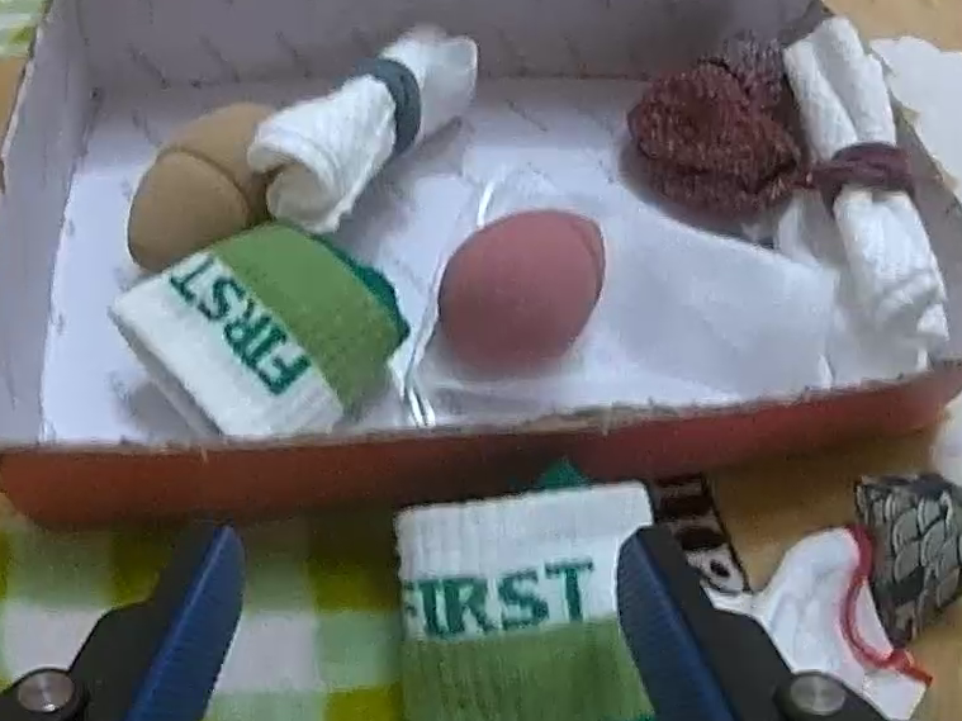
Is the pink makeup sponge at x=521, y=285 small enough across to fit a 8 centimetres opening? yes
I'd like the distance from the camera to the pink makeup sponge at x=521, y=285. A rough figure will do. 19 centimetres
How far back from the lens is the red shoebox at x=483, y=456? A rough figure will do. 16 centimetres
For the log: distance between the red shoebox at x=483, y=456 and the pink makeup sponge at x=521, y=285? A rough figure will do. 5 centimetres
